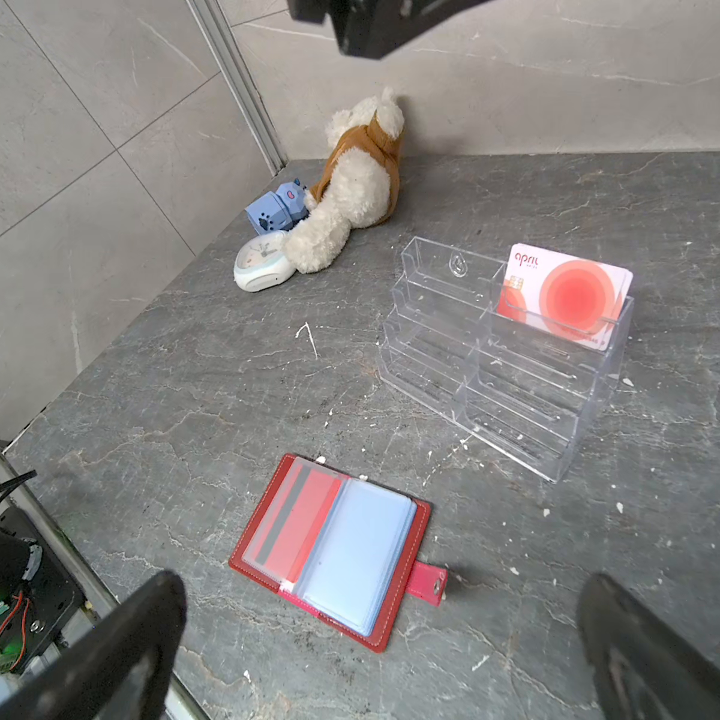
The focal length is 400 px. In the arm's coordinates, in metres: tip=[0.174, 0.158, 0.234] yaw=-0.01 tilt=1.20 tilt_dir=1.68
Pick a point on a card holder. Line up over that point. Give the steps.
Card holder: pixel (331, 548)
Spot straight below the gripper: (482, 682)
Error right in the picture ≈ -0.108 m
Error up in the picture ≈ 0.086 m
Picture right, in the arm's axes = (cos(yaw), sin(yaw)) = (cos(-0.01), sin(-0.01)) = (1.000, -0.010)
Picture up, in the arm's axes = (-sin(yaw), cos(yaw)) = (0.010, 1.000)
Move = error right × picture right + error up × picture up = -0.108 × (1.000, -0.010) + 0.086 × (0.010, 1.000) = (-0.107, 0.087) m
New position = tip + move = (0.174, 0.158) + (-0.107, 0.087) = (0.067, 0.245) m
Length of the move = √((-0.107)² + 0.087²) = 0.138 m
Lined up already (within 0.02 m)? 0.138 ≥ 0.02, so no
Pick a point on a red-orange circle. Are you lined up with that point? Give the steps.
Red-orange circle: pixel (565, 296)
Spot straight below the gripper: (482, 682)
Error right in the picture ≈ 0.106 m
Error up in the picture ≈ 0.208 m
Picture right, in the arm's axes = (cos(yaw), sin(yaw)) = (cos(-0.01), sin(-0.01)) = (1.000, -0.010)
Picture up, in the arm's axes = (-sin(yaw), cos(yaw)) = (0.010, 1.000)
Move = error right × picture right + error up × picture up = 0.106 × (1.000, -0.010) + 0.208 × (0.010, 1.000) = (0.108, 0.207) m
New position = tip + move = (0.174, 0.158) + (0.108, 0.207) = (0.282, 0.365) m
Length of the move = √(0.108² + 0.207²) = 0.233 m
Lined up (within 0.02 m)? 0.233 ≥ 0.02, so no
